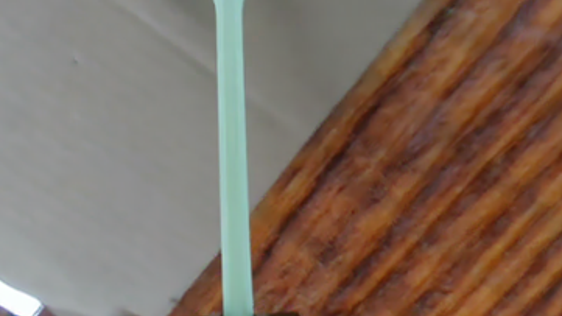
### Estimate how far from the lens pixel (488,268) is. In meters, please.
That's 0.35m.

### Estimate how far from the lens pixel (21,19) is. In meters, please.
That's 0.29m.

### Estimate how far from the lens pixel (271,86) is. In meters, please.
That's 0.30m.

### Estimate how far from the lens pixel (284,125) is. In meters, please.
That's 0.31m.

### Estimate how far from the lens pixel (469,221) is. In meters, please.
That's 0.34m.

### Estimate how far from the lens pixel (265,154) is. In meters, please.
That's 0.31m.

